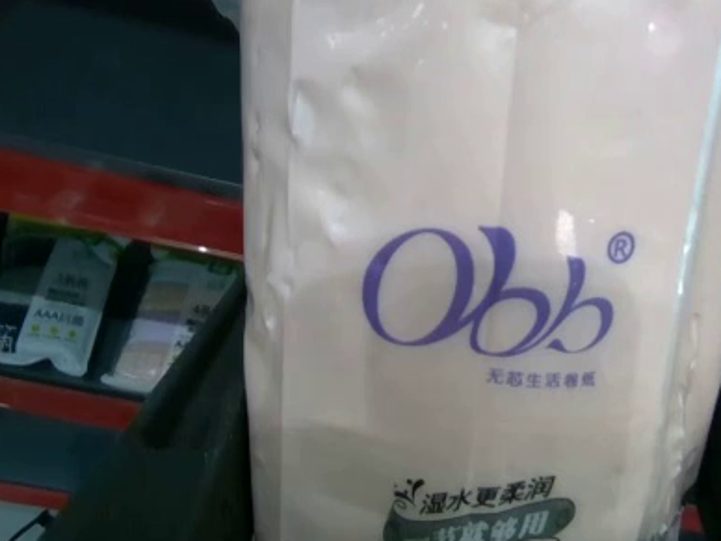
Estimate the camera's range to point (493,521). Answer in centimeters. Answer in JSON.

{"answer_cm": 8.6}

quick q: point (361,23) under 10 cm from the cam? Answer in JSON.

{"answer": true}

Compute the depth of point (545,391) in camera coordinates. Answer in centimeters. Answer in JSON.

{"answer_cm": 8.1}

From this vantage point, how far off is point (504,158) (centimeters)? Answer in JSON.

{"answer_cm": 7.3}

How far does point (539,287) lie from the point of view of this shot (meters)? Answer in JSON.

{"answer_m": 0.077}

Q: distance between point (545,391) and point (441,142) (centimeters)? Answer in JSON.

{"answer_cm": 3.7}

